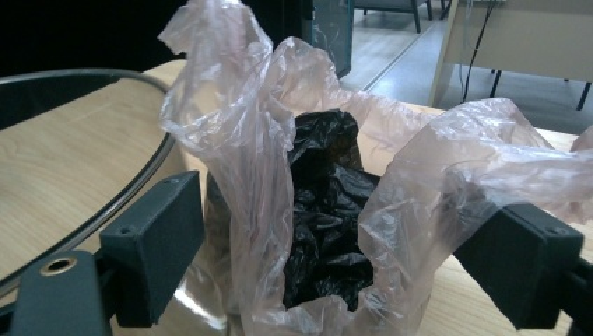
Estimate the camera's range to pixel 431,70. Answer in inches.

~86.3 in.

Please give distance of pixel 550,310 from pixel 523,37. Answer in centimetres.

~152.7 cm.

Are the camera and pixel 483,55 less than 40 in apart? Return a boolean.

False

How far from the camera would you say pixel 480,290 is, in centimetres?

~22.1 cm.

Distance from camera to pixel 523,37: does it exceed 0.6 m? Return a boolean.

True

